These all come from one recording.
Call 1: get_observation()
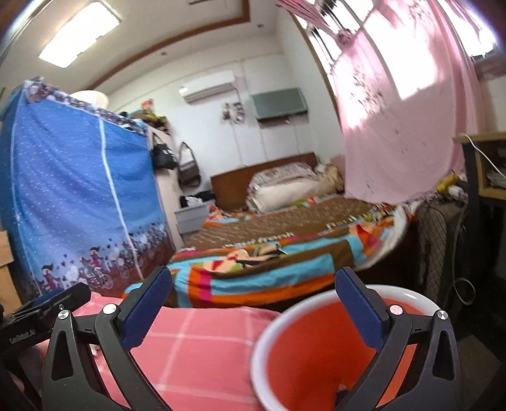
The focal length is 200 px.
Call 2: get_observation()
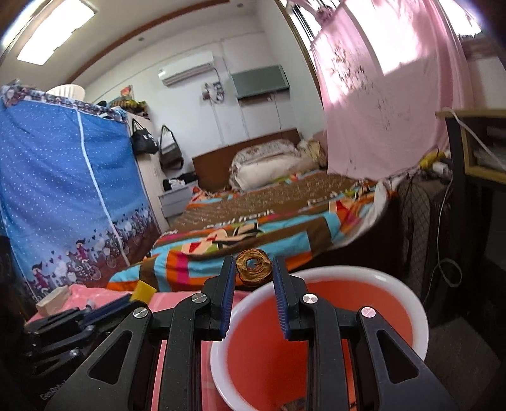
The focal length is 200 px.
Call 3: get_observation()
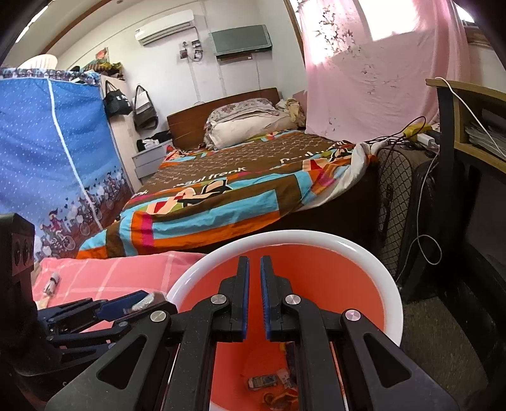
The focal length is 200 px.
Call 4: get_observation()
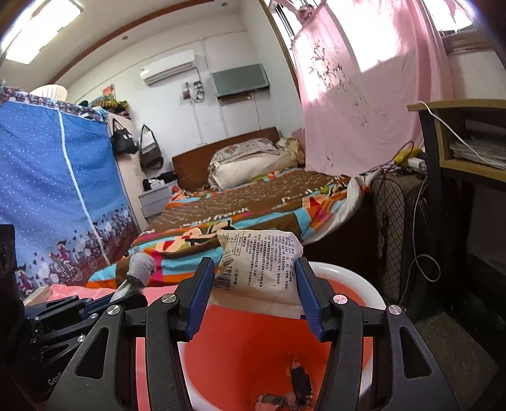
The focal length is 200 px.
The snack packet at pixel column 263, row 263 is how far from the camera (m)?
0.11 m.
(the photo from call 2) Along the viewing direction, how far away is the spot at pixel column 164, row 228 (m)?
2.05 m.
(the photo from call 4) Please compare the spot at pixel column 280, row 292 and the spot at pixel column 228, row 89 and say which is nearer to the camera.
The spot at pixel column 280, row 292.
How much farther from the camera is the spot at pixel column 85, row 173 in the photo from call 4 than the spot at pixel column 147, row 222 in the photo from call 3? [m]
0.49 m.
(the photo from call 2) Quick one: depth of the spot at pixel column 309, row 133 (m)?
2.13 m.
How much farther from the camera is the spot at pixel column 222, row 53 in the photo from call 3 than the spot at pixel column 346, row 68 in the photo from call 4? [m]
0.96 m.
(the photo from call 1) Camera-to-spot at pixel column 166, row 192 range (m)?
2.08 m.
